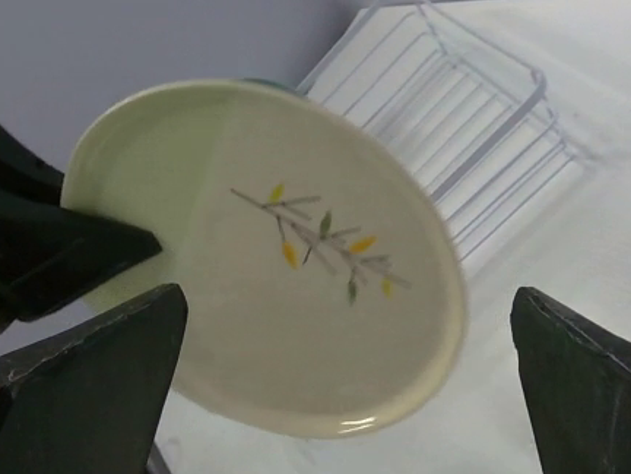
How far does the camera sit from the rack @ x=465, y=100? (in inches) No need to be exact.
25
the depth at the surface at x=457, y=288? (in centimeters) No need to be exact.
25
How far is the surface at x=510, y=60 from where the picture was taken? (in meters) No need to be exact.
0.60
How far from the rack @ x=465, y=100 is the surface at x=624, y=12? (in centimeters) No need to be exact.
18
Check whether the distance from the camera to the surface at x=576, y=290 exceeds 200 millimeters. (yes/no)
Yes.
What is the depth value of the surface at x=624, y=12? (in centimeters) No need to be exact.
52
